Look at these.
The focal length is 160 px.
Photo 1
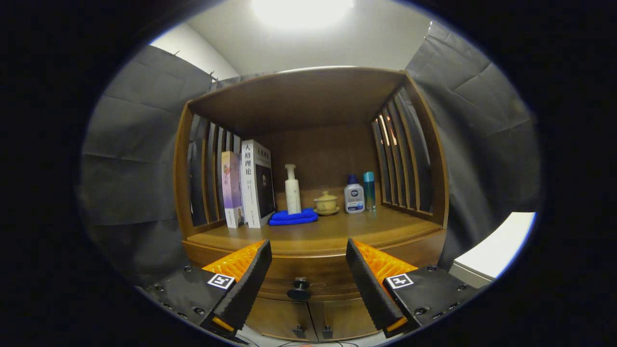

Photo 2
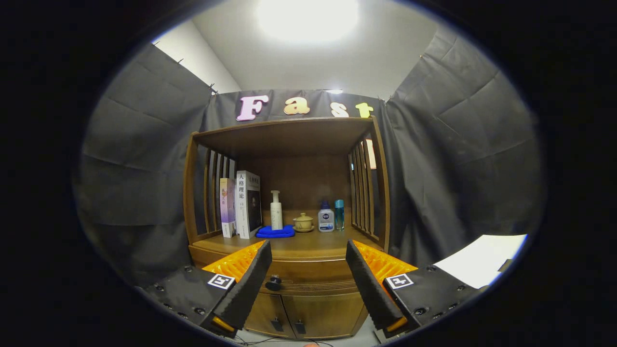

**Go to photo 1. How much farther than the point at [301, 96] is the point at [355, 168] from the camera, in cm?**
22.0 cm.

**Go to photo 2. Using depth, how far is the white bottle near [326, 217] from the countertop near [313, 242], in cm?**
15.3 cm.

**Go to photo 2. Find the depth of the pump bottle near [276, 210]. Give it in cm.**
58.5 cm.

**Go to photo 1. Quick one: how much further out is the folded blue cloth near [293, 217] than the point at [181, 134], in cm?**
15.5 cm.

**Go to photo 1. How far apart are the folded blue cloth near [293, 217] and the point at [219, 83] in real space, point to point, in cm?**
169.5 cm.

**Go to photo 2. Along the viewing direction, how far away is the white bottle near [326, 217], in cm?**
58.3 cm.

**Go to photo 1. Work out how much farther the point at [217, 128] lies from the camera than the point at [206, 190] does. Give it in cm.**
6.4 cm.

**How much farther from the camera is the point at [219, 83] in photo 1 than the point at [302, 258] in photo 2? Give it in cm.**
77.6 cm.

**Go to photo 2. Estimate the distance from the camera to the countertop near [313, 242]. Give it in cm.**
45.1 cm.

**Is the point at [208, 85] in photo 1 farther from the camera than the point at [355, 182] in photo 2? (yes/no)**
Yes.

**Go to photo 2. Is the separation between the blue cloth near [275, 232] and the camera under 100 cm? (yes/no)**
Yes.

